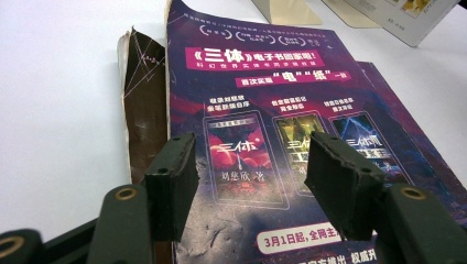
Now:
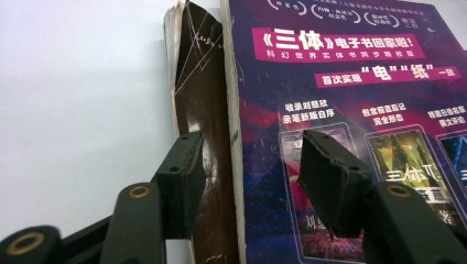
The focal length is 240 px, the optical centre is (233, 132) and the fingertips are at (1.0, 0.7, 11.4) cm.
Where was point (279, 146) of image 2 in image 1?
[202, 126]
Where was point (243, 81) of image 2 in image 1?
[175, 83]
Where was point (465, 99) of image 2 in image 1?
[354, 93]
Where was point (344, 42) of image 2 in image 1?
[260, 56]
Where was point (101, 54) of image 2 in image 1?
[66, 74]
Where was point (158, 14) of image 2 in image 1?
[115, 44]
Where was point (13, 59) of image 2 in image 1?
out of view
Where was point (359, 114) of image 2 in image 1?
[269, 104]
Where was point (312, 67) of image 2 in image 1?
[233, 73]
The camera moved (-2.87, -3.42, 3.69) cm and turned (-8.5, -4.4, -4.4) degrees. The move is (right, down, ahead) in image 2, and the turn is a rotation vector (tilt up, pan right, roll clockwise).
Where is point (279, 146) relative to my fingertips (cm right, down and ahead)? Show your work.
In image 1: (202, 126)
Lens distortion: small
Corrected for the turn = (202, 126) rotated by (8.5, 4.4, 4.4) degrees = (222, 88)
Shift in y = 88 - 146 = -58 px
Pixels from centre = 88 - 132 = -44 px
Depth = (focal length · move down - pixels from centre · move ahead) / shift = (240 · (-3.42) - (-44) · 3.69) / (-58) = (-820.8 - (-162.36)) / (-58) = -658.44 / (-58) = 11.4 cm
Right of the camera = (x - centre x) · depth / focal length = (279 - 233) · 11.4 / 240 = 2.2 cm
Down from the camera = (y - centre y) · depth / focal length = (146 - 132) · 11.4 / 240 = 0.7 cm
From the fingertips = (right, down, depth) - fingertips = (2.2, 0.7, 11.4) - (1.0, 0.7, 11.4) = (1.2, 0.0, 0.0) cm
Between the fingers? yes
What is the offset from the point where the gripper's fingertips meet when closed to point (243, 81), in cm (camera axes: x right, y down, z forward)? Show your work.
In image 1: (175, 83)
Lens distortion: small
Corrected for the turn = (175, 83) rotated by (8.5, 4.4, 4.4) degrees = (198, 42)
Shift in x = 198 - 243 = -45 px
Pixels from centre = 198 - 233 = -35 px
Depth = (focal length · move right - pixels from centre · move ahead) / shift = (240 · (-2.87) - (-35) · 3.69) / (-45) = (-688.8 - (-129.15)) / (-45) = -559.65 / (-45) = 12.4 cm
Right of the camera = (x - centre x) · depth / focal length = (243 - 233) · 12.4 / 240 = 0.5 cm
Down from the camera = (y - centre y) · depth / focal length = (81 - 132) · 12.4 / 240 = -2.6 cm
From the fingertips = (right, down, depth) - fingertips = (0.5, -2.6, 12.4) - (1.0, 0.7, 11.4) = (-0.5, -3.3, 1.0) cm
Between the fingers? no
